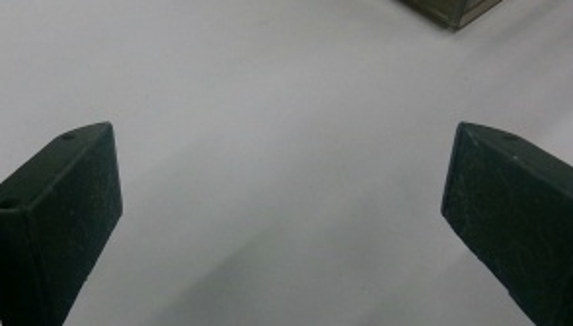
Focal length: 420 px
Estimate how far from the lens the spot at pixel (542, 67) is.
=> 15.4 centimeters
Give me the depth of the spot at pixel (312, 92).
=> 15.5 centimeters
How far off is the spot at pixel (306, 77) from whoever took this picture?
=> 16.0 centimeters
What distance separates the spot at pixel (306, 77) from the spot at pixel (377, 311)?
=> 8.6 centimeters
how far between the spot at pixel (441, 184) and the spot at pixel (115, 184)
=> 9.4 centimeters
